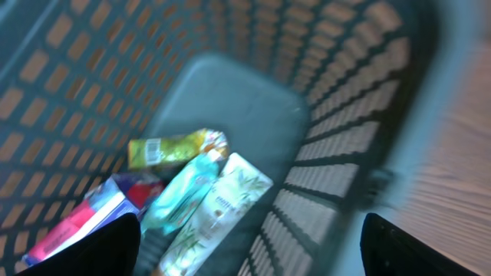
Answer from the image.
Q1. Q: lateral offset of the barcode @ (152, 146) from the end effector's fingertips.
A1. Around 0.132 m left.

